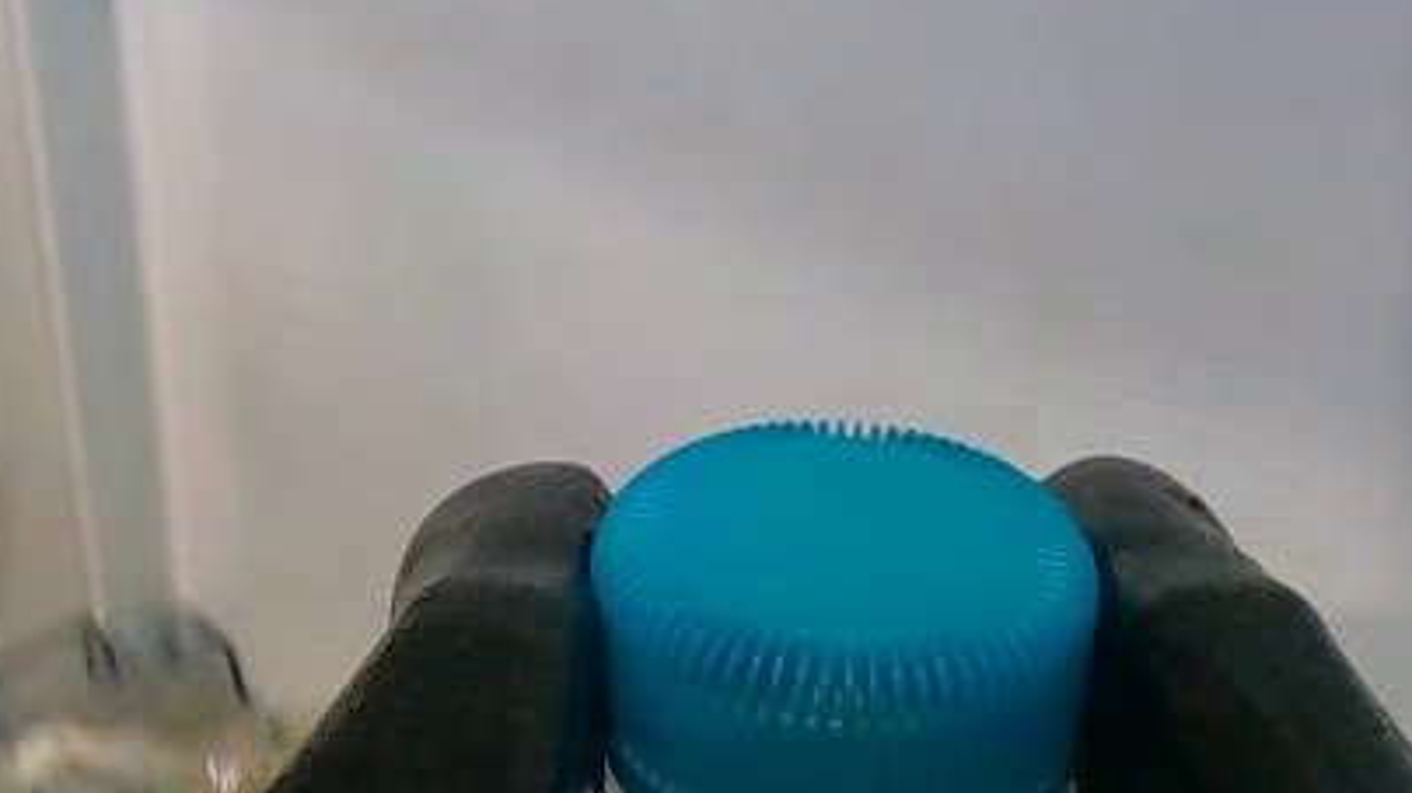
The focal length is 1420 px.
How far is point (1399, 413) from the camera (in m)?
0.18
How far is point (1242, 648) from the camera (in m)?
0.07
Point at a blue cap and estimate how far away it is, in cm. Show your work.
Pixel: (847, 609)
Edges: (609, 642), (1083, 683)
Size in pixels = √((1083 - 609)² + (683 - 642)²) = 476 px
True size ≈ 2.5 cm
Distance = focal length × true size / size in pixels = 1420 × 2.5 / 476 = 7.5 cm
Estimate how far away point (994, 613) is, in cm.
7.5
